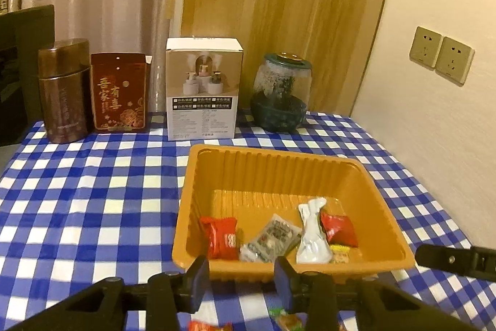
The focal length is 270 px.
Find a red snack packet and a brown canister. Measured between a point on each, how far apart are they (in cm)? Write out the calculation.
Red snack packet: pixel (339, 229), depth ≈ 33.7 cm
Brown canister: pixel (64, 62), depth ≈ 35.8 cm
Difference in the image plane ≈ 52.2 cm
Depth difference = 35.8 - 33.7 = 2.1 cm
Total distance = √(difference in the image plane² + depth difference²) = √(52.2² + 2.1²) = 52.2 cm
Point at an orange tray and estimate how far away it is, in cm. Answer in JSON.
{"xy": [249, 185], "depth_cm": 40.8}
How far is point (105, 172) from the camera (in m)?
0.40
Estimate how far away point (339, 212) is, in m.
0.41
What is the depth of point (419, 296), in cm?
29.4
